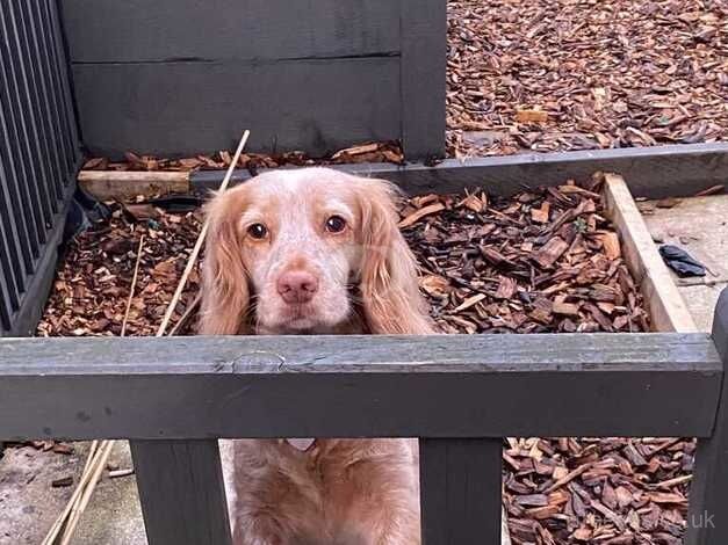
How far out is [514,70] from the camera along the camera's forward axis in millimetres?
5859

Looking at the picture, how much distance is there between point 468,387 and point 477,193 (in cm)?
335

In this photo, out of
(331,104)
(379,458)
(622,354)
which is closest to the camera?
(622,354)

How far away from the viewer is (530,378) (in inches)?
45.5

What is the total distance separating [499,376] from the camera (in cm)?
116

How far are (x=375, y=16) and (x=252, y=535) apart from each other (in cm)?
257

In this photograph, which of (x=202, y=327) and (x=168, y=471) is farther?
(x=202, y=327)

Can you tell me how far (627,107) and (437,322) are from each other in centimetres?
217

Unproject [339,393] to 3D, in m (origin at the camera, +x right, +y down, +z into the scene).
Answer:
(-0.03, 0.14, 1.18)

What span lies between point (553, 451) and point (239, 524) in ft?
3.71

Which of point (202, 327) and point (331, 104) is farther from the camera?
point (331, 104)

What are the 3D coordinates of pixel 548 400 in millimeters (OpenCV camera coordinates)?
(212, 147, 1163)

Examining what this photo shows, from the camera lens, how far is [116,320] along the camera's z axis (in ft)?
12.4

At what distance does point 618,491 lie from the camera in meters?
2.89

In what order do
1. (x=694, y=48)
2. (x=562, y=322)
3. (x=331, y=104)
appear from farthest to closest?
1. (x=694, y=48)
2. (x=331, y=104)
3. (x=562, y=322)

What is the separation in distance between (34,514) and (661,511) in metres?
1.79

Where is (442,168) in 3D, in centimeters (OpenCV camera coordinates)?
(34, -45, 441)

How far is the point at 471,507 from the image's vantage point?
4.16 feet

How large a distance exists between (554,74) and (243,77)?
2.06 meters

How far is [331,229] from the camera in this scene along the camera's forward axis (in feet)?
8.37

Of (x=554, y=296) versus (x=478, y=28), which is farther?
(x=478, y=28)

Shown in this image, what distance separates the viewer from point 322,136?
4574 millimetres

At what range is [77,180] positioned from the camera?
445 centimetres
